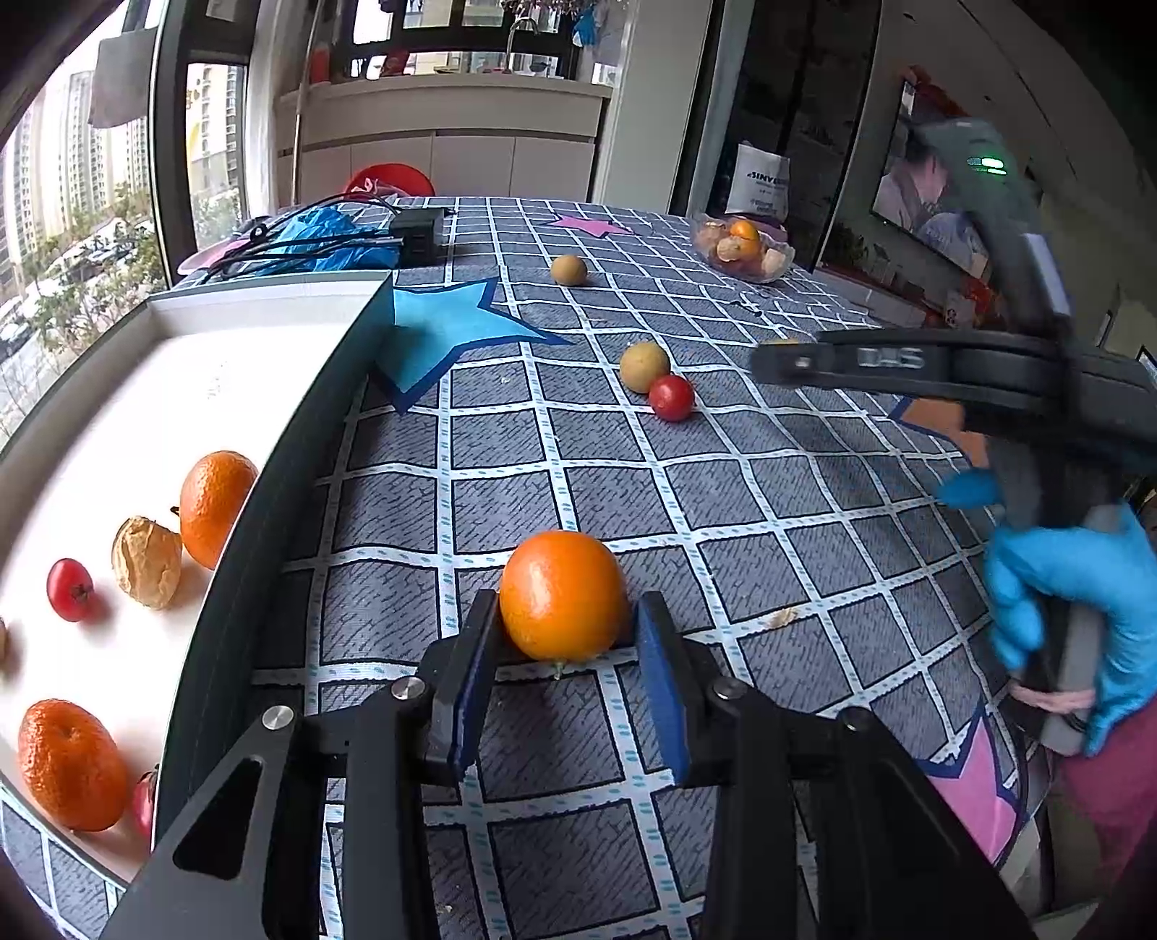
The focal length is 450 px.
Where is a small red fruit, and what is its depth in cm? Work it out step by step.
Location: (672, 396)
Opposite edges: (670, 374), (670, 421)
Apparent span = 421 - 374 = 47 px
Real span: about 2.2 cm
Depth = focal length * real span / apparent span = 450 * 2.2 / 47 = 21.1 cm
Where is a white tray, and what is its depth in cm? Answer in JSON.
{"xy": [194, 373], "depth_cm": 18.2}
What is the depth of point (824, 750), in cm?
6.1
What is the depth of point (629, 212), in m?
0.556
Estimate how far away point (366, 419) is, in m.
0.179
